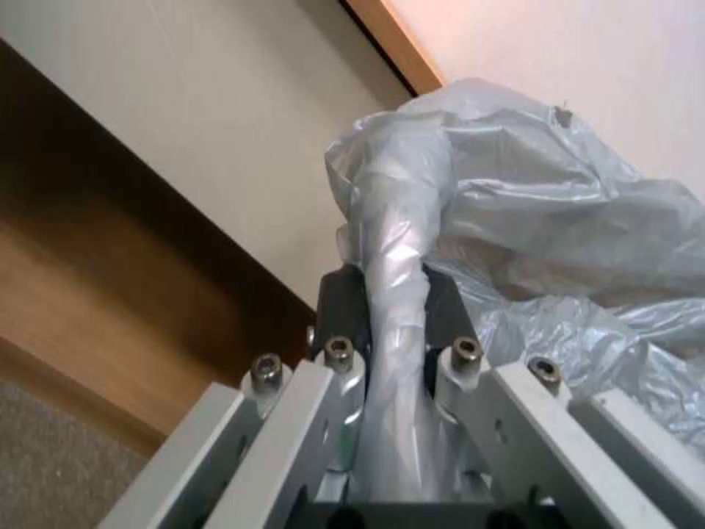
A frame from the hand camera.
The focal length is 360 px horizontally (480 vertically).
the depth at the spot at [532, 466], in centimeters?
Somewhere near 7.3 centimeters.
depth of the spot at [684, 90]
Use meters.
Roughly 0.527 meters.
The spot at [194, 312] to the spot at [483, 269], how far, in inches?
Looks like 15.9 inches.
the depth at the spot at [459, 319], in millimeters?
113 millimeters or so.
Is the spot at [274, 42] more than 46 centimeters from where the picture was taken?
No.
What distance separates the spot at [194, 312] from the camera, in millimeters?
It's roughly 472 millimeters from the lens.
